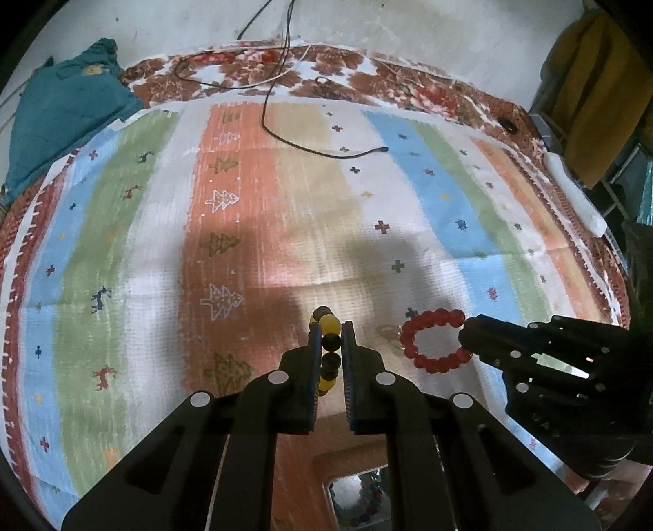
From the camera, pixel (467,96) is more distant than pixel (347,300) by 42.1 centimetres.
From the lens, pixel (287,258) is about 25.6 centimetres away.
Pixel (165,195) and pixel (472,159) differ in depth, and the closer of them is pixel (165,195).
The estimated depth of pixel (183,124) from the camera is 33.4 centimetres.
The distance separating pixel (183,124) and pixel (165,195) is roughly 18.5 centimetres.
Pixel (263,212) lies at roughly 27.9 centimetres from the camera.
